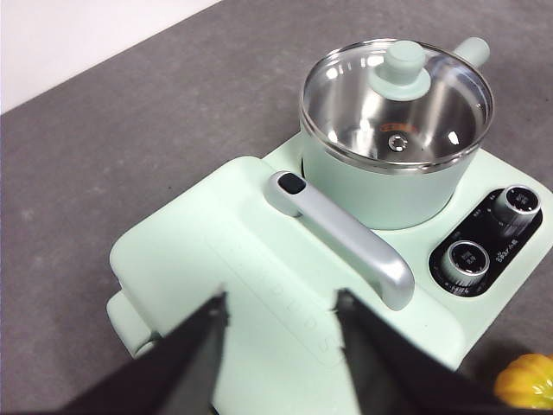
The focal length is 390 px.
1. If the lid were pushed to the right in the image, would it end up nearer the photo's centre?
no
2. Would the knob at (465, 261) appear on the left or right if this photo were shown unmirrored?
right
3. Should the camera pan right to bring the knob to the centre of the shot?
yes
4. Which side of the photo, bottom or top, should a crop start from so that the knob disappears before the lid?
bottom
